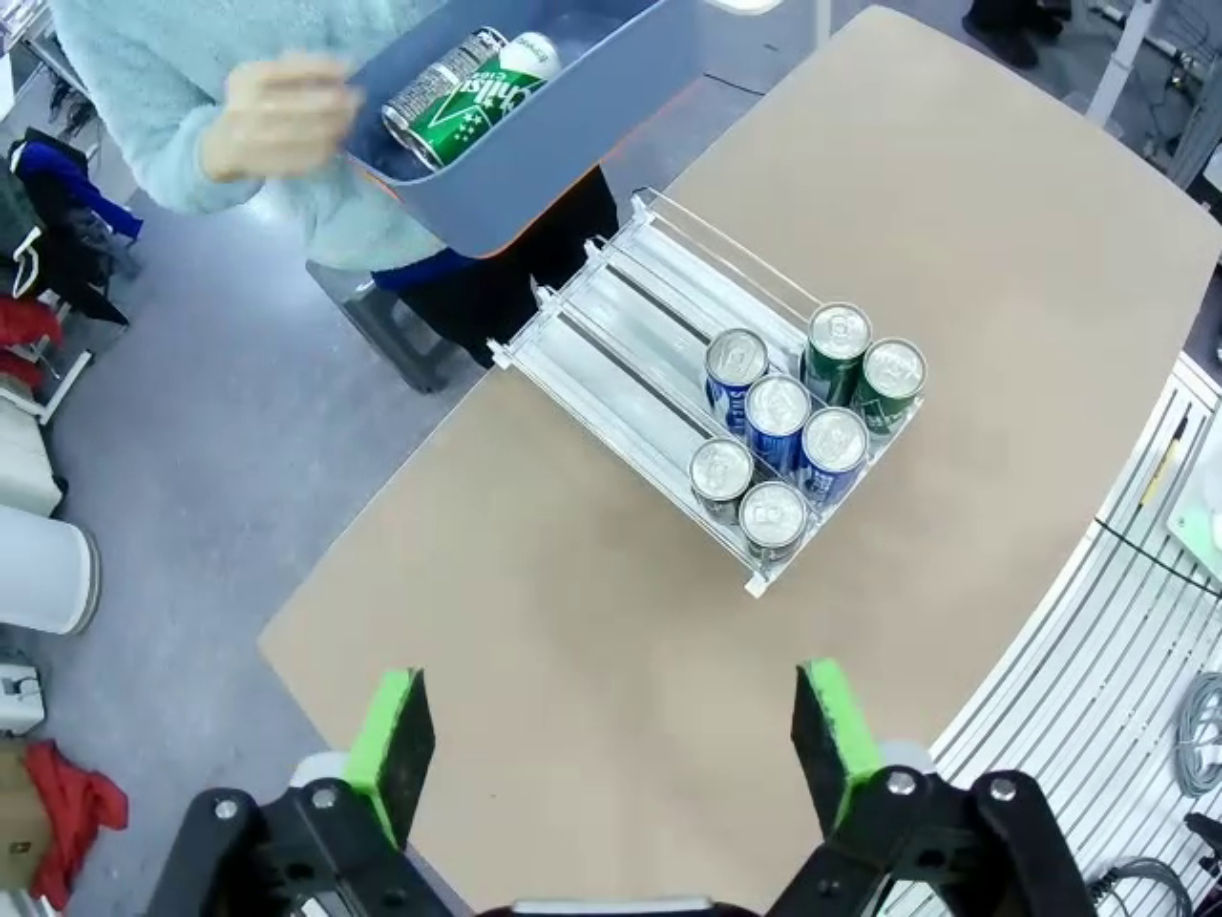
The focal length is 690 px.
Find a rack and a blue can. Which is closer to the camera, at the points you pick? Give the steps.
Rack: at (613, 344), depth: about 71.6 cm
Blue can: at (778, 400), depth: about 52.4 cm
Comparison: 52.4 < 71.6
Answer: blue can
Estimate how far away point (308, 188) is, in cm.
59.5
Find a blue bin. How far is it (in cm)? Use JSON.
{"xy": [631, 52], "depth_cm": 45.7}
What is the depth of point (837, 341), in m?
0.53
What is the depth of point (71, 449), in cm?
205.7
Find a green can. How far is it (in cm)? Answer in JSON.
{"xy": [892, 367], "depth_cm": 51.1}
